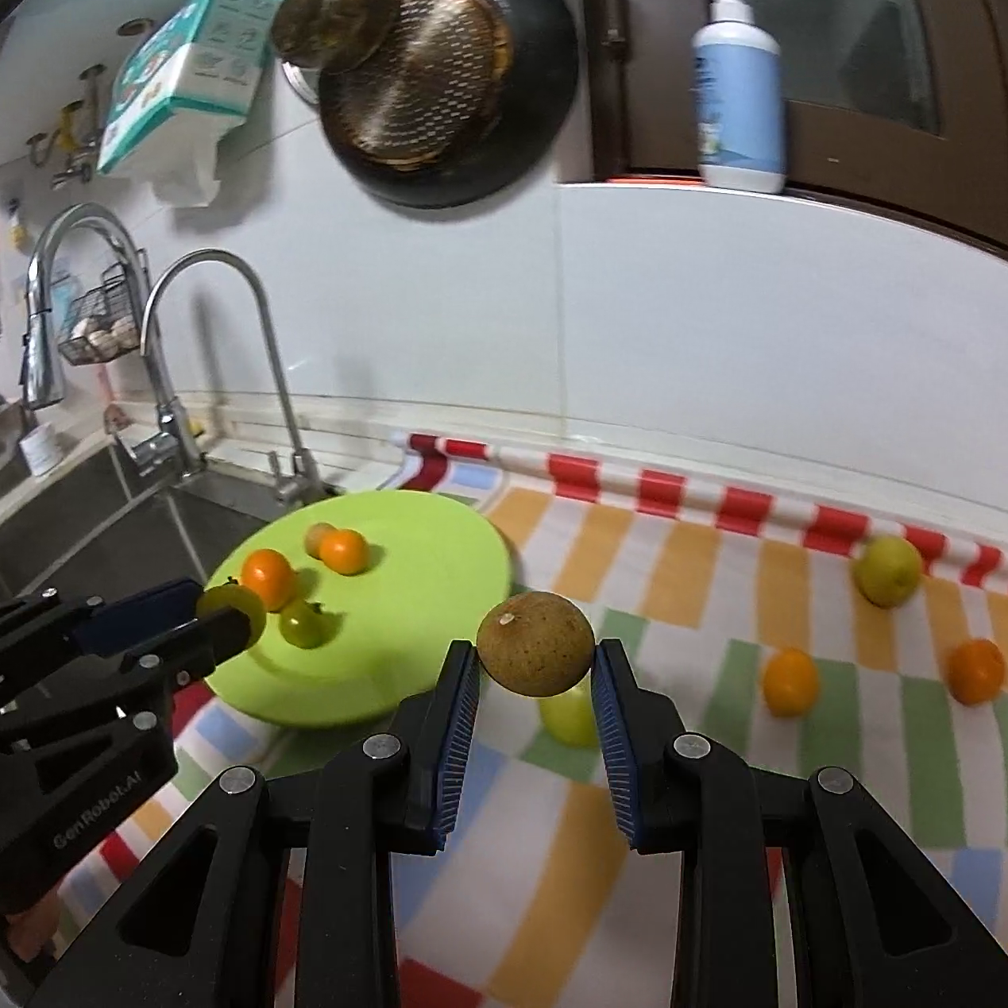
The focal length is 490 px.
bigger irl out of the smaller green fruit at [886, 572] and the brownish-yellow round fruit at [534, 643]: the smaller green fruit
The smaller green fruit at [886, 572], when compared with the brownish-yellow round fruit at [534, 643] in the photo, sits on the right.
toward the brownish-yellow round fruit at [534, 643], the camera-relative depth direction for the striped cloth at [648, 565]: closer
